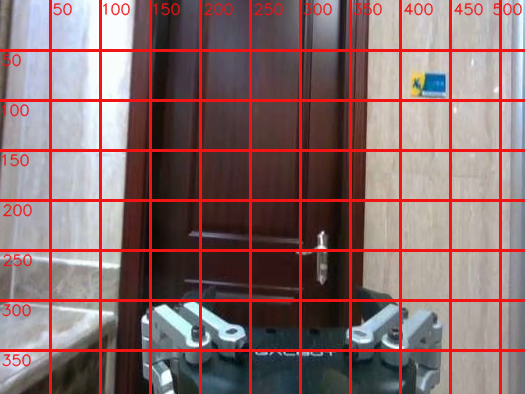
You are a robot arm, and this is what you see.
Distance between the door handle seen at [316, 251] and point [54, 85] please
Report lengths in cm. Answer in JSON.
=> {"result_cm": 102.1}
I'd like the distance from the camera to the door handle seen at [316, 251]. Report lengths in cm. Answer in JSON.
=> {"result_cm": 106.5}
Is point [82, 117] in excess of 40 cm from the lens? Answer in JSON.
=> {"result": true}
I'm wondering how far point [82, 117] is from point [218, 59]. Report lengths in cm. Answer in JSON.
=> {"result_cm": 50.2}
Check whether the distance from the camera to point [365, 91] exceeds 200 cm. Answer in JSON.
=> {"result": false}
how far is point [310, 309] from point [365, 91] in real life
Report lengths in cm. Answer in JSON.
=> {"result_cm": 60.8}
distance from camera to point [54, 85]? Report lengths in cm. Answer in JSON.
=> {"result_cm": 104.0}
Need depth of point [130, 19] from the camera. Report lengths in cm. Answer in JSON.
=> {"result_cm": 104.0}
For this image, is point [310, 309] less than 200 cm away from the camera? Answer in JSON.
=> {"result": true}
